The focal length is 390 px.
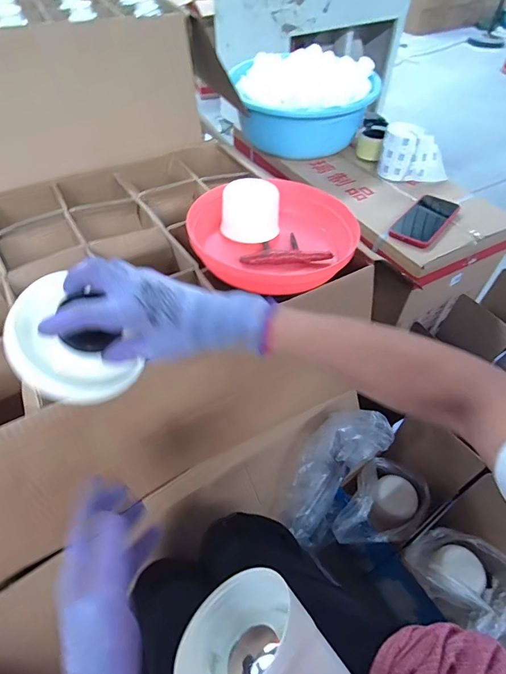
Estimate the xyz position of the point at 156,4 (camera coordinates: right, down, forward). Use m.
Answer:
(-0.177, -0.607, 0.704)

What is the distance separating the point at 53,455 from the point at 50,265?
274 millimetres

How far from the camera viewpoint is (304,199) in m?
0.61

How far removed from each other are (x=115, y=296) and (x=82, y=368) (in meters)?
0.08

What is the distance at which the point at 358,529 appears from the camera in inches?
26.46

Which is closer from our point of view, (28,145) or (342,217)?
(342,217)

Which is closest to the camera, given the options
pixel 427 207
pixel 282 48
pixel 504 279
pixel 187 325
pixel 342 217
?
pixel 187 325

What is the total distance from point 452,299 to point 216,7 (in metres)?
1.92

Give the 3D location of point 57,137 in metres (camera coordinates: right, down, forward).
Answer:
(-0.340, -0.346, 0.670)

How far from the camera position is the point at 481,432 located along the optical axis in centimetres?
30.5

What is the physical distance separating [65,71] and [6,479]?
2.129 ft

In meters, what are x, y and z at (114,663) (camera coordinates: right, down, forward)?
(-0.095, 0.224, 0.265)

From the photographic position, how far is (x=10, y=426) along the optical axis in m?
0.37

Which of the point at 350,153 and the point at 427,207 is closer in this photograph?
the point at 427,207

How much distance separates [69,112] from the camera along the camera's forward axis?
0.67 m

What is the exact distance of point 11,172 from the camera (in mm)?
652

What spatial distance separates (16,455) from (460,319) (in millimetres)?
874

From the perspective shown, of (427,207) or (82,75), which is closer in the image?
(82,75)

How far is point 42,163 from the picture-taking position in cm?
67.1

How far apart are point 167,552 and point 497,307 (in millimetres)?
916

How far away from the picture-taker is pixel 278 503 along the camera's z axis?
66.4 cm

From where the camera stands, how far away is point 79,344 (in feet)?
1.17

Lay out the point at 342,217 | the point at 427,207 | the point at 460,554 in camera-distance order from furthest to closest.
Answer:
the point at 427,207
the point at 460,554
the point at 342,217
